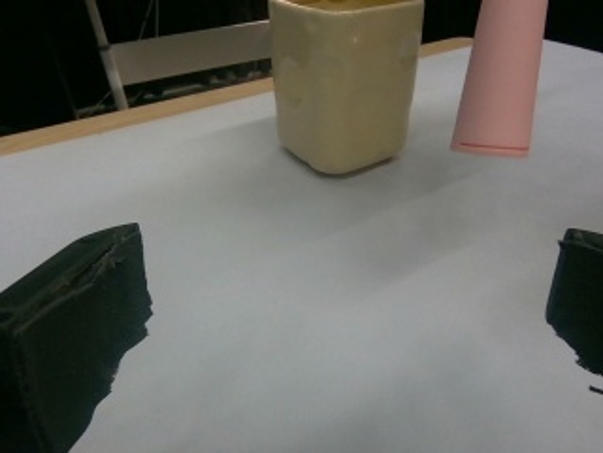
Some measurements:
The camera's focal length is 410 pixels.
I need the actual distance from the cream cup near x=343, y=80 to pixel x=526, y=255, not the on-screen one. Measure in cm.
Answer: 15.0 centimetres
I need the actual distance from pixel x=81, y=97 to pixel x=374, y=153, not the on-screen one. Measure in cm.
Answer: 165.4 centimetres
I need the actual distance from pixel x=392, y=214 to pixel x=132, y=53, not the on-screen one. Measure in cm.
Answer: 155.8 centimetres
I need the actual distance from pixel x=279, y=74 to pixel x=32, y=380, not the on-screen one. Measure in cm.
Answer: 26.6 centimetres
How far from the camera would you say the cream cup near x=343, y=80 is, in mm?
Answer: 252 millimetres
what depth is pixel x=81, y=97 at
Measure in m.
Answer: 1.605 metres
